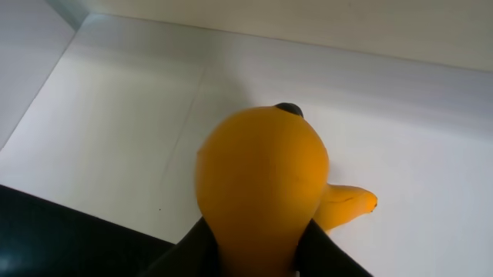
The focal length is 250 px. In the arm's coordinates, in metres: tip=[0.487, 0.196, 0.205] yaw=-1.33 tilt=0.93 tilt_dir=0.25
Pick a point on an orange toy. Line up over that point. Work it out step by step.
Orange toy: pixel (262, 185)
Spot straight below the gripper: (241, 231)
Error right in the image ~ 0.008 m
Error up in the image ~ 0.010 m
Image right, in the arm's axes = (cos(yaw), sin(yaw)) = (cos(-1.33), sin(-1.33)) = (0.238, -0.971)
Image up, in the arm's axes = (-sin(yaw), cos(yaw)) = (0.971, 0.238)
Move = error right * image right + error up * image up = 0.008 * (0.238, -0.971) + 0.010 * (0.971, 0.238) = (0.012, -0.005) m
Goal = tip + move = (0.487, 0.196) + (0.012, -0.005) = (0.499, 0.191) m
Length of the move = sqrt(0.012**2 + (-0.005)**2) = 0.013 m
Lined up before the move (within 0.02 m)? 0.013 < 0.02, so yes
